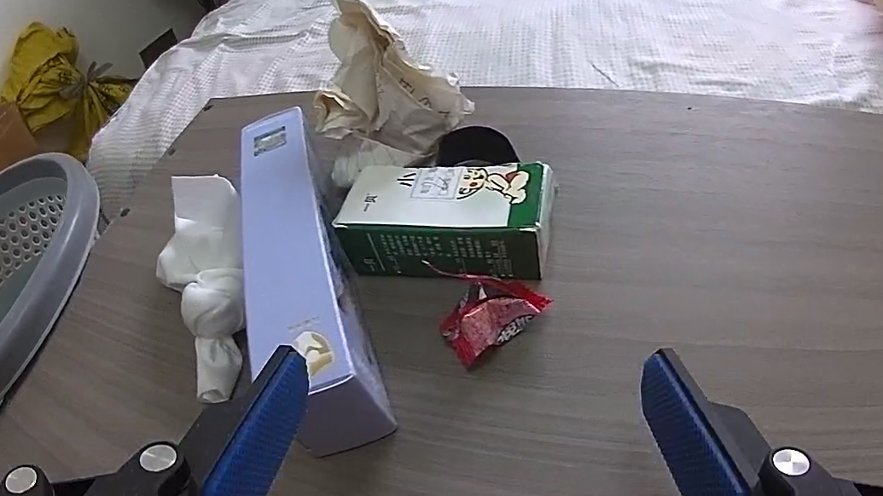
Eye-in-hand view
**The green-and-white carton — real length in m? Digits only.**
0.081

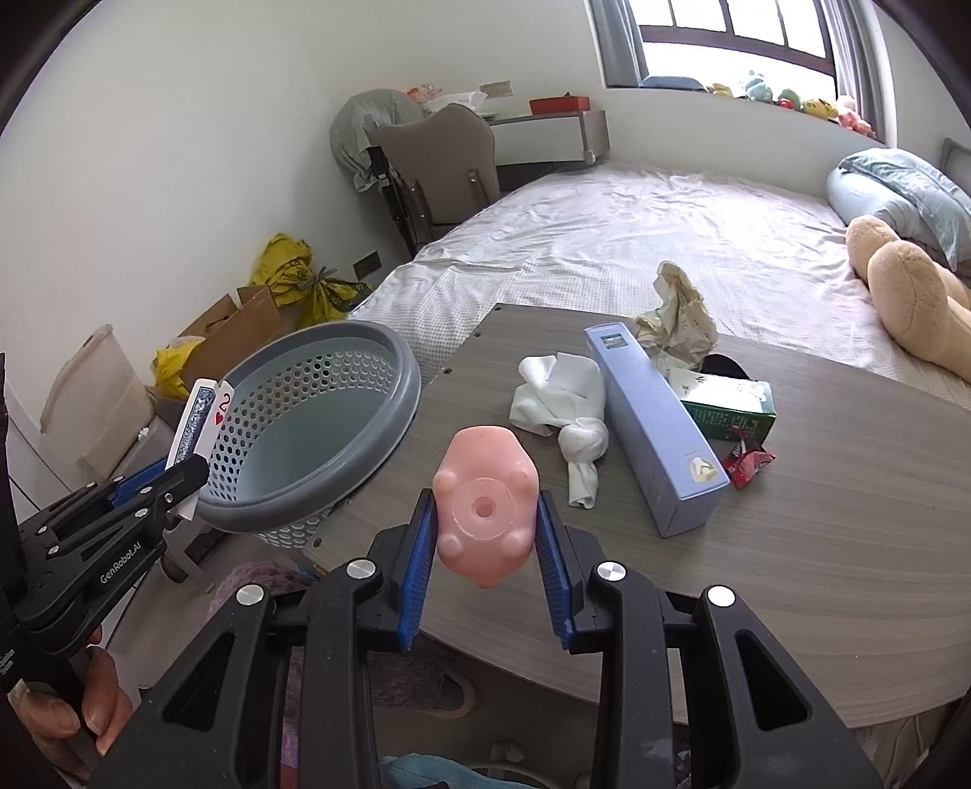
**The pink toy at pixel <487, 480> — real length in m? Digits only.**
0.050

